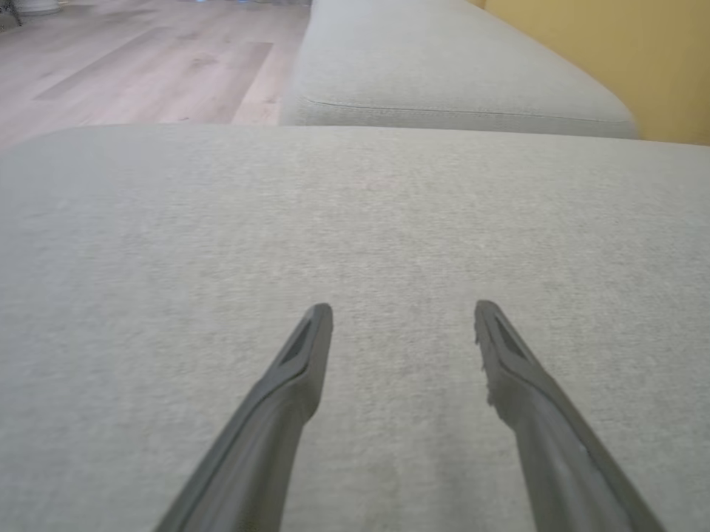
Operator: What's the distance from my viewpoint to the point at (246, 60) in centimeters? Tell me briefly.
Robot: It's 179.5 cm away.
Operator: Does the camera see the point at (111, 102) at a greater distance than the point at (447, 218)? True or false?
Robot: true
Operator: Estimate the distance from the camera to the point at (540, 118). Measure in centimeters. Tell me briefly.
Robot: Close to 49.3 cm.
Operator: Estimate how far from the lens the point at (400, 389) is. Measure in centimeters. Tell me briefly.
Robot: It's roughly 13.6 cm from the lens.
